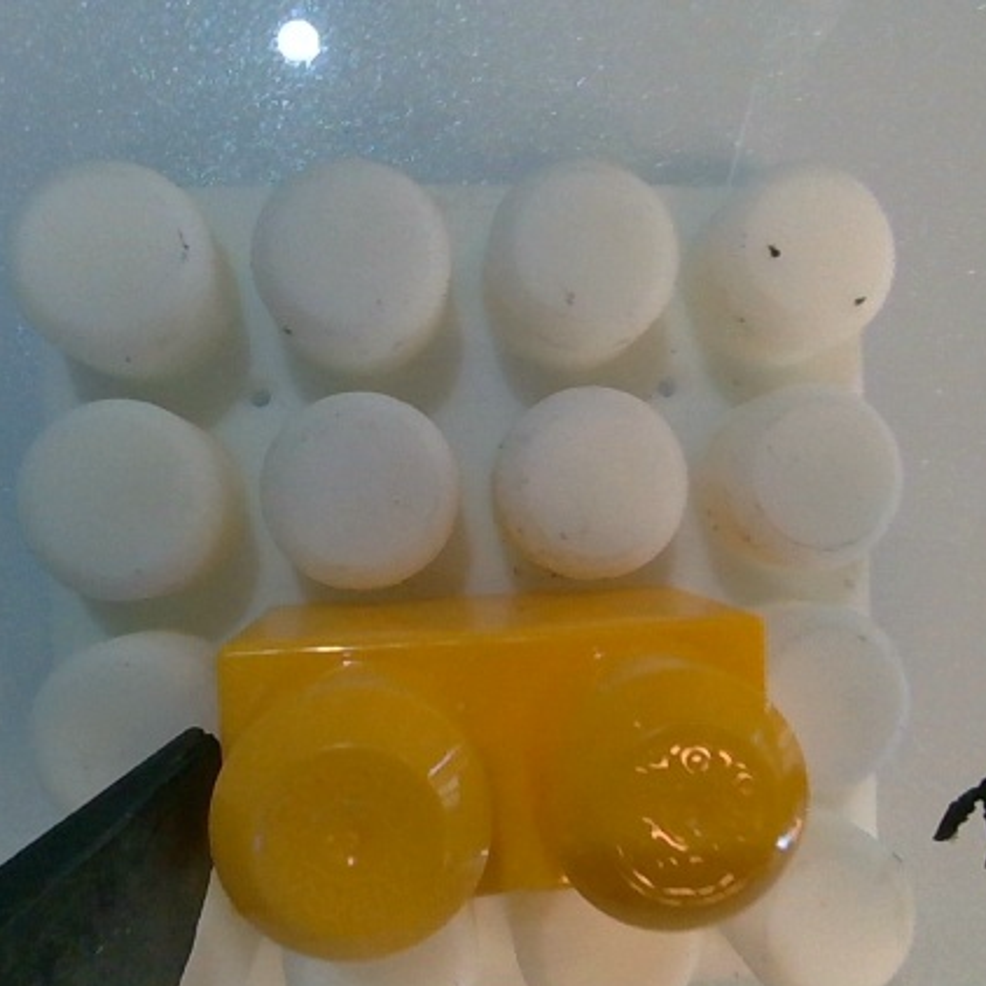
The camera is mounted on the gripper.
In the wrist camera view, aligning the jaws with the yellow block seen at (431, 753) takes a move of 17 millimetres to the left and 13 millimetres up.
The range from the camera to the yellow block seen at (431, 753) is 85 millimetres.
